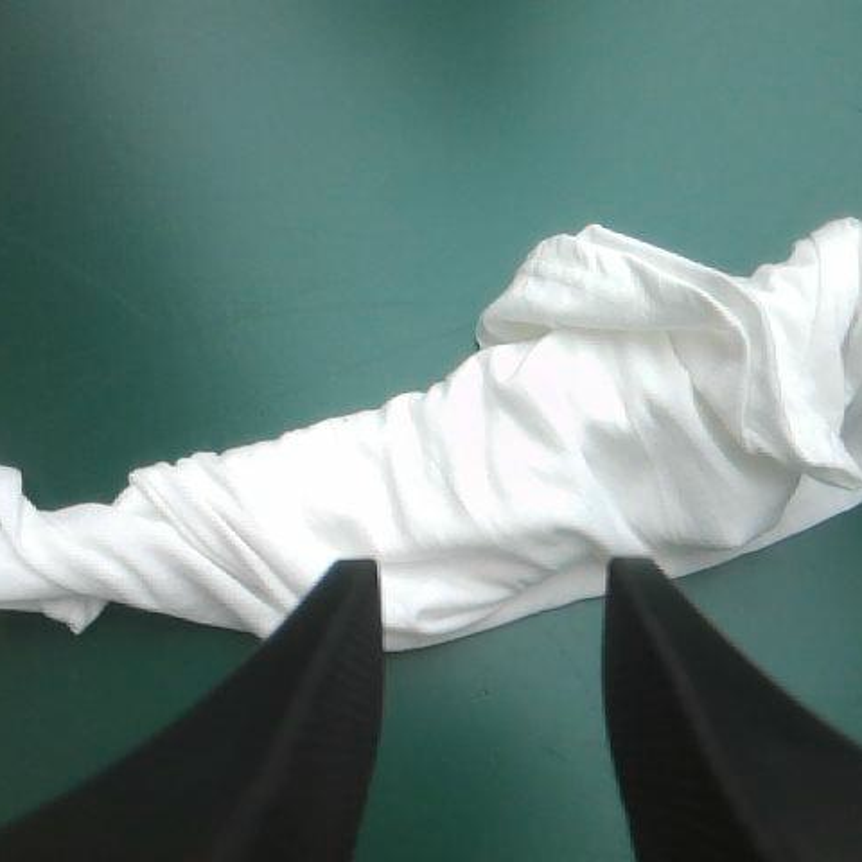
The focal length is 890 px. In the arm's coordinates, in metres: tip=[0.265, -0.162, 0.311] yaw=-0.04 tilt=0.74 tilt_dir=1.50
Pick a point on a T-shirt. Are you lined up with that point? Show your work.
T-shirt: pixel (607, 433)
Spot straight below the gripper: (482, 698)
Offset right in the image ≈ 0.047 m
Offset up in the image ≈ 0.088 m
Image right, in the arm's axes = (cos(yaw), sin(yaw)) = (cos(-0.04), sin(-0.04)) = (0.999, -0.040)
Image up, in the arm's axes = (-sin(yaw), cos(yaw)) = (0.040, 0.999)
Move = offset right · image right + offset up · image up = 0.047 · (0.999, -0.040) + 0.088 · (0.040, 0.999) = (0.050, 0.086) m
Target = tip + move = (0.265, -0.162) + (0.050, 0.086) = (0.315, -0.076) m
Length of the move = √(0.050² + 0.086²) = 0.099 m
Lined up (within 0.02 m)? 0.099 ≥ 0.02, so no
